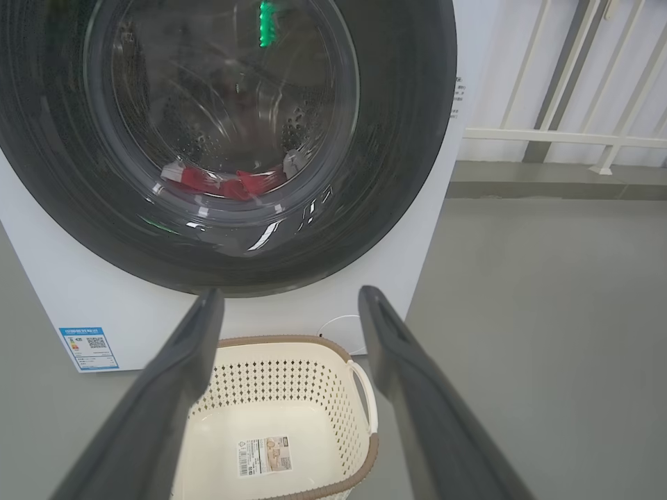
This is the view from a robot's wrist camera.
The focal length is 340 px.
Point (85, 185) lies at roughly 369 mm from the camera.
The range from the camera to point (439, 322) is 831 mm.
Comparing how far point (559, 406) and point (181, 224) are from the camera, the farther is point (559, 406).
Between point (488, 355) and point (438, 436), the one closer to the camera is point (438, 436).
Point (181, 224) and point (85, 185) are 120 mm apart.
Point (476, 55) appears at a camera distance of 416 mm.
